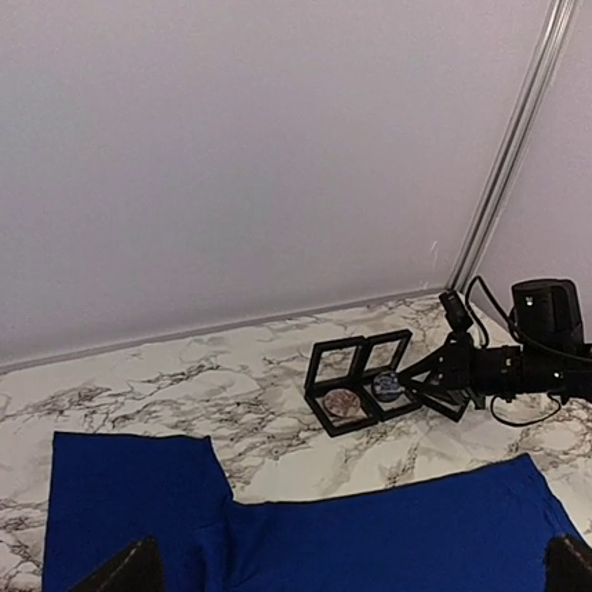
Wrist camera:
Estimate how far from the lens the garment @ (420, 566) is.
40.3 cm
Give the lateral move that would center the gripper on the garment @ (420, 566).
Right: 6.7 cm
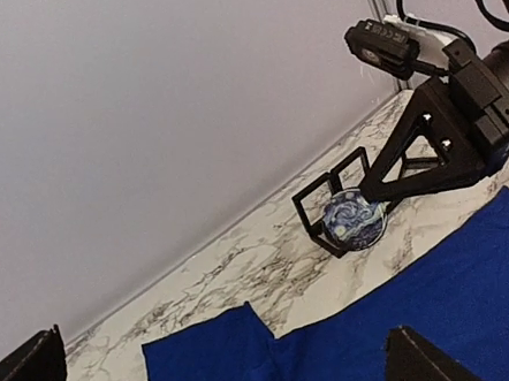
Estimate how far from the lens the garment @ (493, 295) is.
33.2 cm
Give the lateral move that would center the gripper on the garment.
Right: 29.5 cm
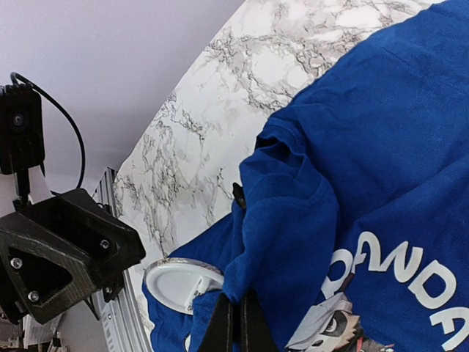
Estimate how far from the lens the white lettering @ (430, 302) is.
10.6 cm
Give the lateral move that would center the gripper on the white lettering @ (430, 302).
Right: 12.3 cm
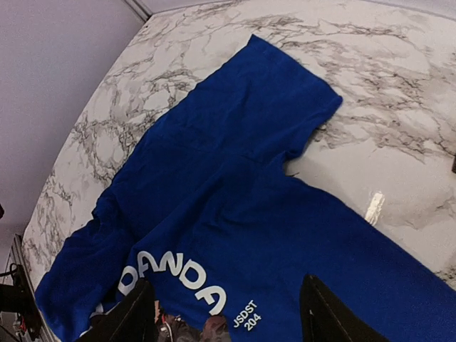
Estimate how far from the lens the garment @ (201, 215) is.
23.7 cm
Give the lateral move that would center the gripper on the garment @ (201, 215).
Left: 2.0 cm
